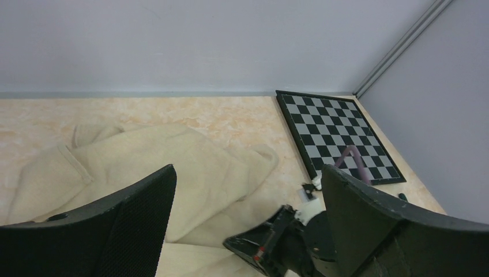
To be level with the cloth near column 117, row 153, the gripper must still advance nineteen centimetres.
